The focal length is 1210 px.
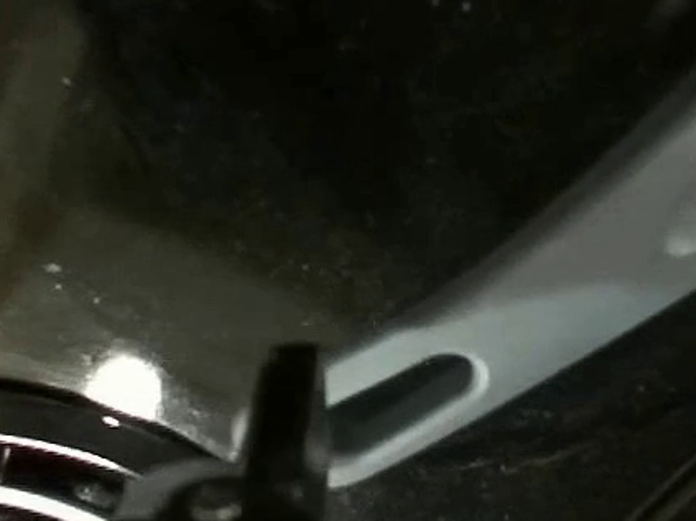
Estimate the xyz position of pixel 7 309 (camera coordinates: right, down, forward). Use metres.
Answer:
(-0.088, 0.013, 0.323)

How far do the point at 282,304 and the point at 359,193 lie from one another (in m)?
0.041

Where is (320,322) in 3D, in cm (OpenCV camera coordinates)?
(-0.7, 1.7, 33.2)

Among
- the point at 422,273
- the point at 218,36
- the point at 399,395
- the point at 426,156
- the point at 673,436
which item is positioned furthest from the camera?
the point at 673,436

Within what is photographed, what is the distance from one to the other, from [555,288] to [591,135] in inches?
4.48

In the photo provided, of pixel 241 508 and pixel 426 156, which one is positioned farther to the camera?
pixel 426 156

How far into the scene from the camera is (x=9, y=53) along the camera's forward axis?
0.278 m

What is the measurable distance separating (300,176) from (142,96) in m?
0.043

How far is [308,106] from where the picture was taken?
0.953 ft

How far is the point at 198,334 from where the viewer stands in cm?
33.1

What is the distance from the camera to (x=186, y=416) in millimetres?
350

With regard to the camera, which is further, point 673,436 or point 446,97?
point 673,436

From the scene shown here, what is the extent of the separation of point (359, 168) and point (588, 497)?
144 mm

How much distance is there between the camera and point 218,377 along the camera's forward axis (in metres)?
0.341

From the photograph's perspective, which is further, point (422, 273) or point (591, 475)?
point (591, 475)

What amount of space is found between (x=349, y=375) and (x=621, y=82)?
12.6 cm

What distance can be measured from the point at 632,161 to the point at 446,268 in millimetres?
135

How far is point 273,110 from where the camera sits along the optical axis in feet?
0.956

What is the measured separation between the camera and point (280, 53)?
282 millimetres

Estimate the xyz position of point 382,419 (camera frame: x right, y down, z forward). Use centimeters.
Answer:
(0.6, 2.8, 21.2)

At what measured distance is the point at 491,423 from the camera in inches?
14.10

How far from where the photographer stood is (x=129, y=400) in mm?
344

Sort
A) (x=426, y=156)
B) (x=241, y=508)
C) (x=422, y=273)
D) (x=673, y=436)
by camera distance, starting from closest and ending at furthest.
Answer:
(x=241, y=508), (x=426, y=156), (x=422, y=273), (x=673, y=436)
